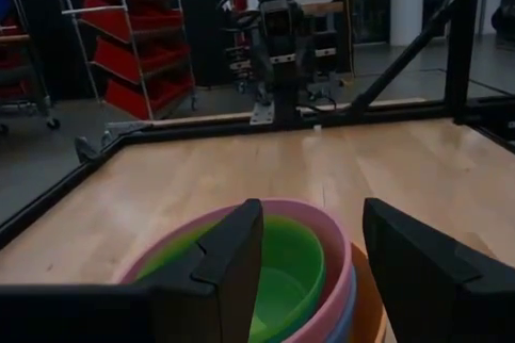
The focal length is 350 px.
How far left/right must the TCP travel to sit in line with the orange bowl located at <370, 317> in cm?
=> Right 4 cm.
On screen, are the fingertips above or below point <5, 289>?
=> Above.
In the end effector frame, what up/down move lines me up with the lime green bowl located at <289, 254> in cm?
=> Down 11 cm.
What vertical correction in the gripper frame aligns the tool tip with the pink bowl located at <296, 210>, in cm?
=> Down 7 cm.
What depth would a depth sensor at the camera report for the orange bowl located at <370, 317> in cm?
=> 21 cm.
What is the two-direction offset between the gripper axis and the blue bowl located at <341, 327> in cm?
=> Right 2 cm; down 9 cm.
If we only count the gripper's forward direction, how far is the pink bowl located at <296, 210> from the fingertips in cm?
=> 13 cm.
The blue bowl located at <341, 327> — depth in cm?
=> 18 cm.
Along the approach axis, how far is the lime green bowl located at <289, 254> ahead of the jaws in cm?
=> 13 cm.
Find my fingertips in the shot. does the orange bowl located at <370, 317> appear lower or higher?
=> Lower.
